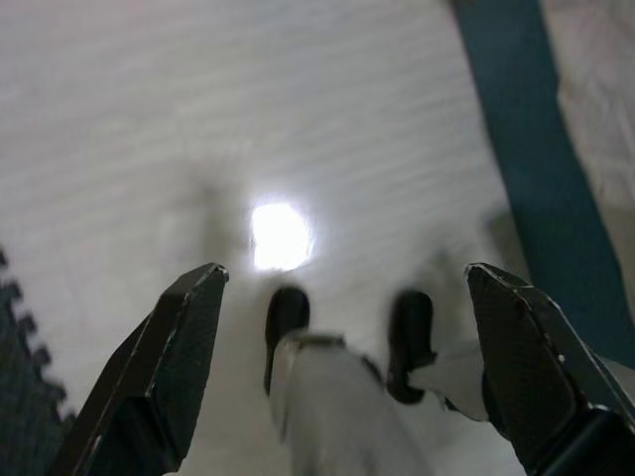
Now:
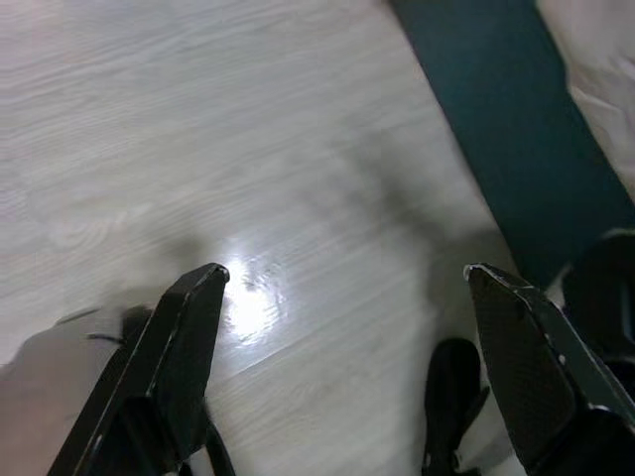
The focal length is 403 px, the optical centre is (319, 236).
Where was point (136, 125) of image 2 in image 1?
[251, 76]
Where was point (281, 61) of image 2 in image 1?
[359, 40]
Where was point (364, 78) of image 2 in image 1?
[420, 61]
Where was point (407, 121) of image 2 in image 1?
[447, 98]
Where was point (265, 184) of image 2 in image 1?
[334, 132]
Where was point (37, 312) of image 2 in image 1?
[175, 196]
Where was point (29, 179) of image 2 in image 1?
[178, 105]
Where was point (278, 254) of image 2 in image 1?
[336, 183]
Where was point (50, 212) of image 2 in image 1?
[189, 130]
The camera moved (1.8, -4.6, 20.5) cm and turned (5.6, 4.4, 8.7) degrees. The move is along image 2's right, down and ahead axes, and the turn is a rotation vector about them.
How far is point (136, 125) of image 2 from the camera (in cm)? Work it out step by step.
Match in image 1: (251, 76)
Lens distortion: small
With the camera's turn undone = (251, 76) rotated by (-5.6, -4.4, -8.7) degrees = (201, 132)
Parallax in x = 201 - 136 = 65 px
Pixels from centre = 201 - 319 = -118 px
Depth = (focal length × move right - pixels from centre × move ahead) / parallax = (403 × 1.8 - (-118) × 20.5) / 65 = (725.4 - (-2419)) / 65 = 3144.4 / 65 = 48.4 cm
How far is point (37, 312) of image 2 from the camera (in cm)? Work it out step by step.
Match in image 1: (175, 196)
Lens distortion: small
With the camera's turn undone = (175, 196) rotated by (-5.6, -4.4, -8.7) degrees = (138, 260)
Parallax in x = 138 - 37 = 101 px
Pixels from centre = 138 - 319 = -181 px
Depth = (focal length × move right - pixels from centre × move ahead) / parallax = (403 × 1.8 - (-181) × 20.5) / 101 = (725.4 - (-3710.5)) / 101 = 4435.9 / 101 = 43.9 cm
